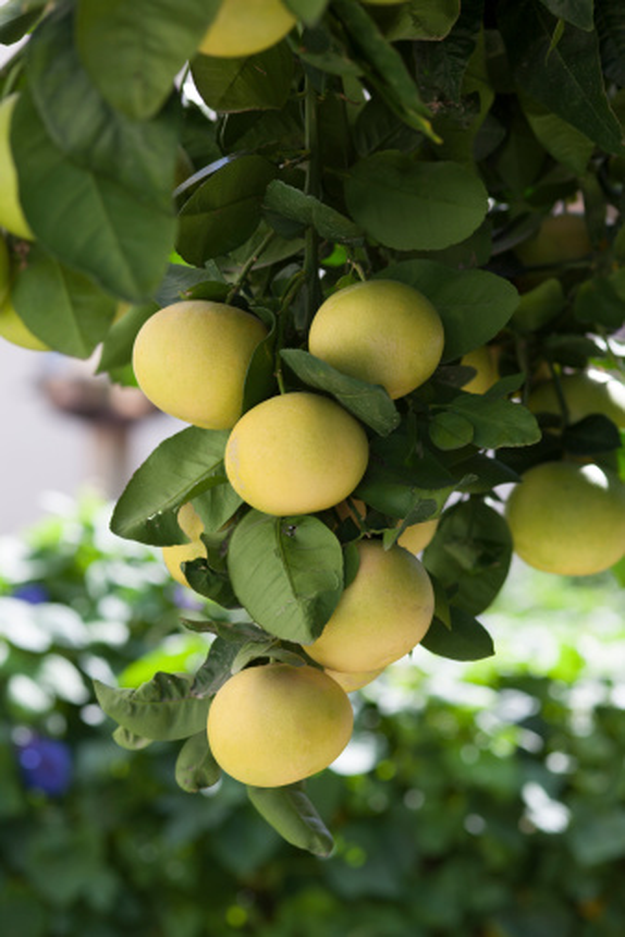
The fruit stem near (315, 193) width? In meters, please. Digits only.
0.010
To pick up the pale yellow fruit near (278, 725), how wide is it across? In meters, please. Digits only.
0.101
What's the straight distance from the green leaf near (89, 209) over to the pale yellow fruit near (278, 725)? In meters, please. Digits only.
0.399
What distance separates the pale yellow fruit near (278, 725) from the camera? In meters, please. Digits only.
1.115
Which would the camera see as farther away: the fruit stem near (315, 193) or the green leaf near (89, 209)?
fruit stem
